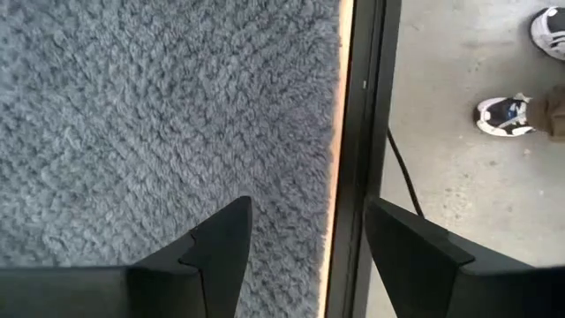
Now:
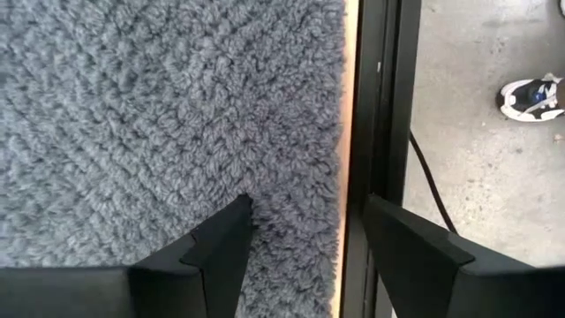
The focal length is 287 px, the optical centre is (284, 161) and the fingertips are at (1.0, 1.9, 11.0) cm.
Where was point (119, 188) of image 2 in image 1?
[152, 172]
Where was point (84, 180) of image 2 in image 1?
[124, 165]
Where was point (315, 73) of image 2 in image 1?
[317, 87]
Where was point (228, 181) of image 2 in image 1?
[239, 167]
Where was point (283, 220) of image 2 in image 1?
[289, 202]
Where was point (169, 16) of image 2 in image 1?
[205, 39]
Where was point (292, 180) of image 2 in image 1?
[297, 168]
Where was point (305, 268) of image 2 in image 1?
[303, 242]
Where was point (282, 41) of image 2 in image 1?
[293, 62]
